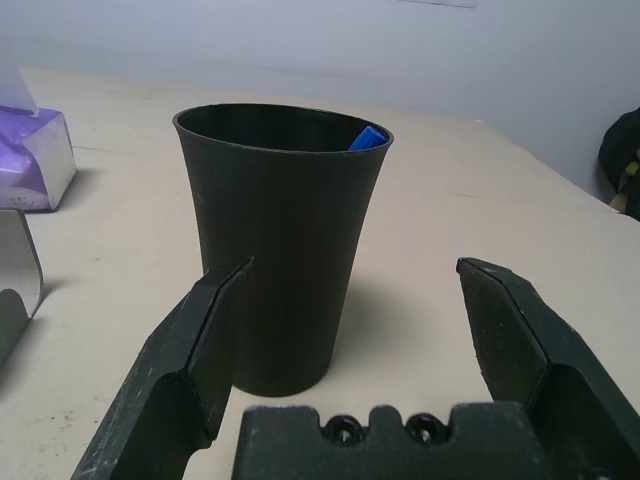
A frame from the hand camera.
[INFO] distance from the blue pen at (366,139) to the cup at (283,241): 5.1 cm
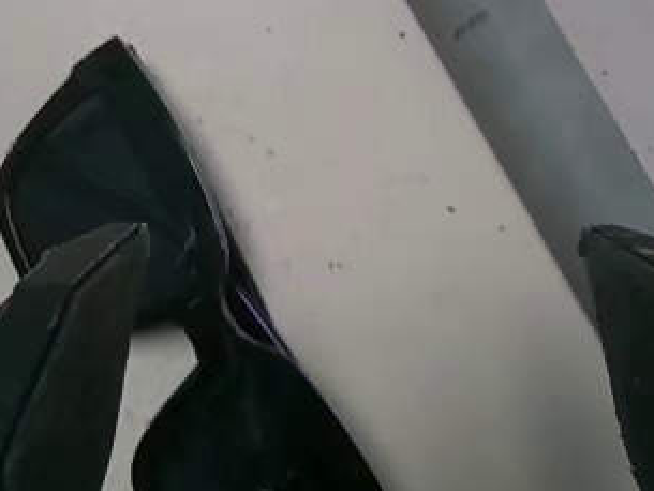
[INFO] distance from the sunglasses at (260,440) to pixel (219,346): 2.2 cm
